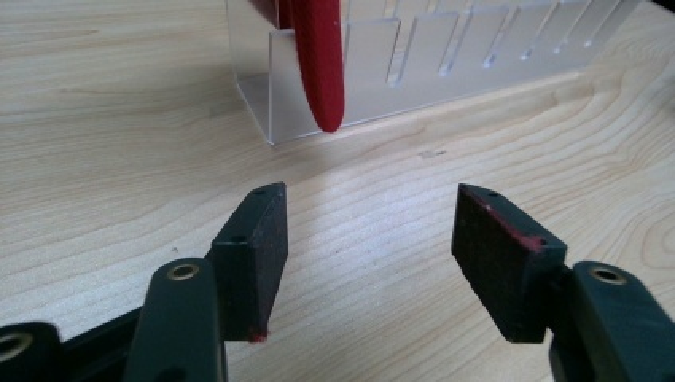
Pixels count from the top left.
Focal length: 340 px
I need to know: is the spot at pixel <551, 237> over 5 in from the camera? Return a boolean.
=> False
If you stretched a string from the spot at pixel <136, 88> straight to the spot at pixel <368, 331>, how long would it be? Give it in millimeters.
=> Close to 188 mm.
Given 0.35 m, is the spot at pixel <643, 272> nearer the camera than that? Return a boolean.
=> True
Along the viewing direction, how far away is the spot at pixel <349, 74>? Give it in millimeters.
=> Roughly 178 mm from the viewpoint.
